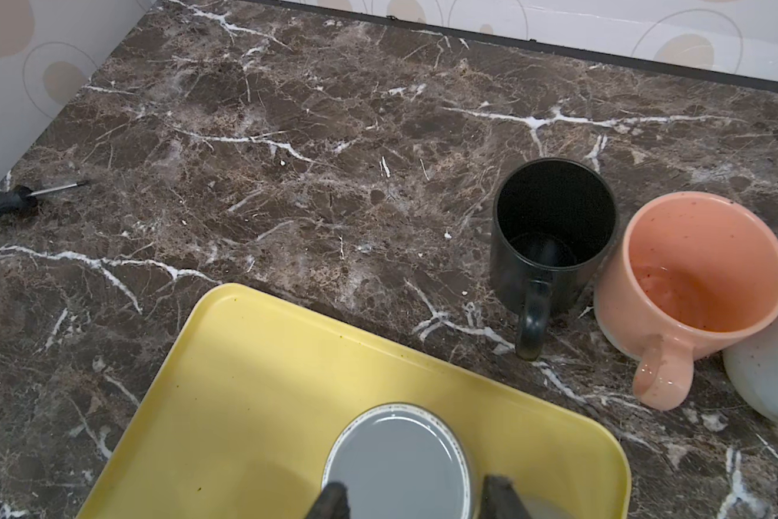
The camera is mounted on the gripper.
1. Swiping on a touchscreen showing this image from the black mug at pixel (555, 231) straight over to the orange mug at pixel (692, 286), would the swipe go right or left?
right
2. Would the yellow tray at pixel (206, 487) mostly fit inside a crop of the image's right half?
no
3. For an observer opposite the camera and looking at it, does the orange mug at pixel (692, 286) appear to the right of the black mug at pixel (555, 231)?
no
